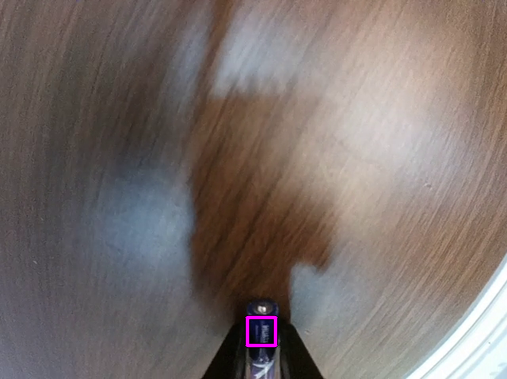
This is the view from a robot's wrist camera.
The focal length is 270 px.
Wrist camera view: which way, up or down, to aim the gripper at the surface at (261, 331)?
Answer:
Up.
